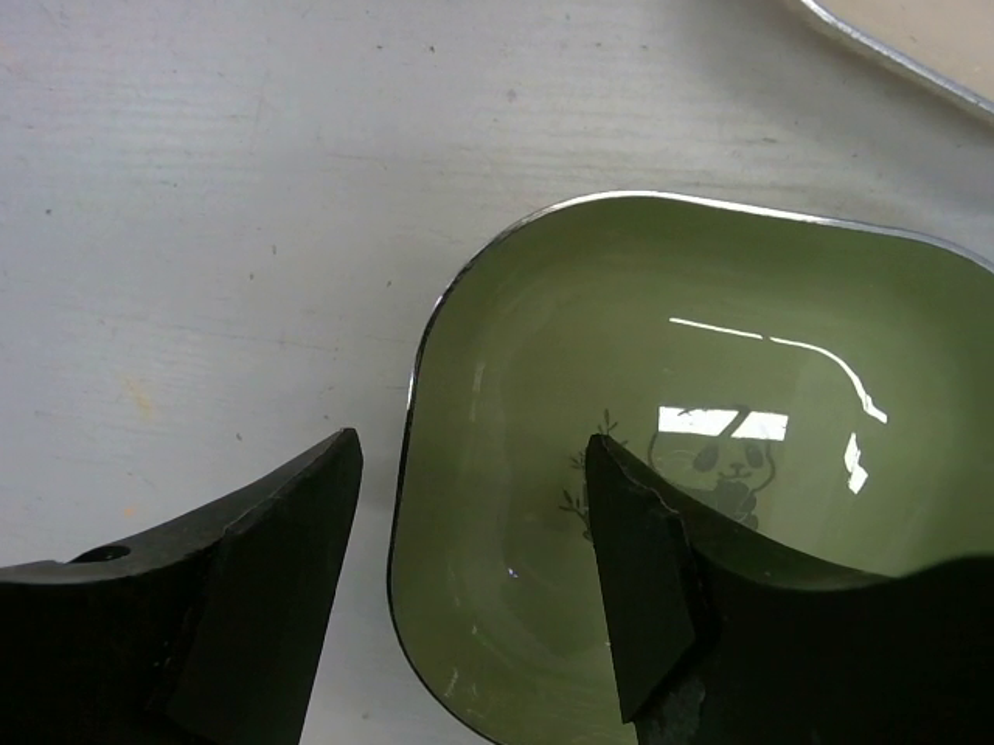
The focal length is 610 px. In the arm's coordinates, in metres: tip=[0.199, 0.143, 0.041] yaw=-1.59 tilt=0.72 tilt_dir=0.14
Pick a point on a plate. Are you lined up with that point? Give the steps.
Plate: at (792, 363)
Going straight down, the gripper lands at: (485, 427)
Error right in the image ≈ 0.082 m
Error up in the image ≈ 0.020 m
Image right, in the arm's axes = (cos(yaw), sin(yaw)) = (cos(-1.59), sin(-1.59)) = (-0.019, -1.000)
Image up, in the arm's axes = (-sin(yaw), cos(yaw)) = (1.000, -0.019)
Move = error right * image right + error up * image up = 0.082 * (-0.019, -1.000) + 0.020 * (1.000, -0.019) = (0.018, -0.082) m
New position = tip + move = (0.199, 0.143) + (0.018, -0.082) = (0.217, 0.061) m
Distance to move = sqrt(0.018^2 + (-0.082)^2) = 0.084 m
Lined up (within 0.02 m)? 0.084 >= 0.02, so no
